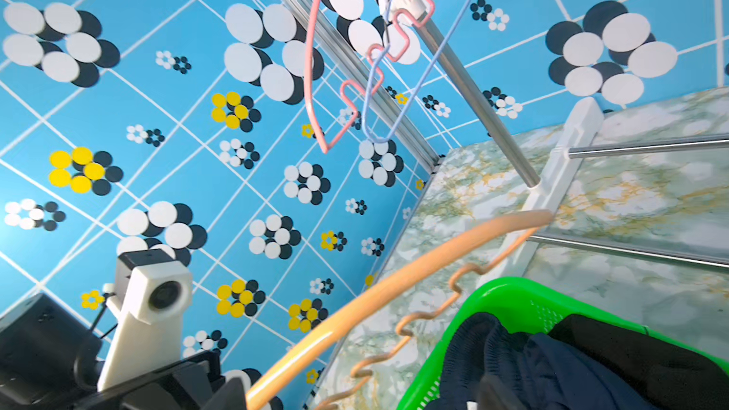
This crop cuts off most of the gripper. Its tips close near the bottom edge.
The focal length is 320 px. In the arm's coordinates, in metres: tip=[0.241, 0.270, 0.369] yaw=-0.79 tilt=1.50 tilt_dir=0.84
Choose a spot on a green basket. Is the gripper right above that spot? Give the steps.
Green basket: pixel (527, 306)
Where the gripper would land: below the picture
Error right in the picture ≈ 0.024 m
Error up in the picture ≈ 0.221 m
Picture right, in the arm's axes = (cos(yaw), sin(yaw)) = (cos(-0.79), sin(-0.79)) = (0.704, -0.710)
Picture up, in the arm's axes = (-sin(yaw), cos(yaw)) = (0.710, 0.704)
Move = error right · picture right + error up · picture up = 0.024 · (0.704, -0.710) + 0.221 · (0.710, 0.704) = (0.174, 0.139) m
Target = tip + move = (0.241, 0.270) + (0.174, 0.139) = (0.415, 0.409) m
Distance to move = √(0.174² + 0.139²) = 0.223 m
Lined up (within 0.02 m)? 0.223 ≥ 0.02, so no
